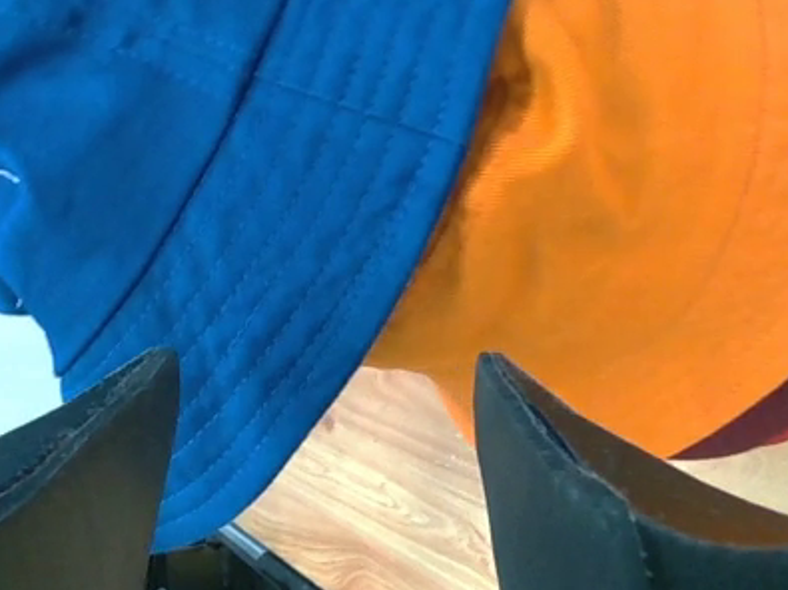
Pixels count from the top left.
If this image were displayed mirrored, would the orange fabric hat at pixel (x=719, y=126) show up on the right or left half?
Answer:
left
If this photo were mirrored left-to-right, would the navy hat at pixel (x=178, y=50) then appear to the left of the orange fabric hat at pixel (x=719, y=126)?
Answer:
no
From the camera's view, which of the two is not the leftmost: the navy brim or the navy hat at pixel (x=178, y=50)?
Answer:
the navy brim
Would a line sliding down from the top of the photo reach the navy hat at pixel (x=178, y=50) before the navy brim?
Answer:
yes
Looking from the bottom of the picture upward, is the navy brim seen earlier than the navy hat at pixel (x=178, y=50)?
Answer:
yes
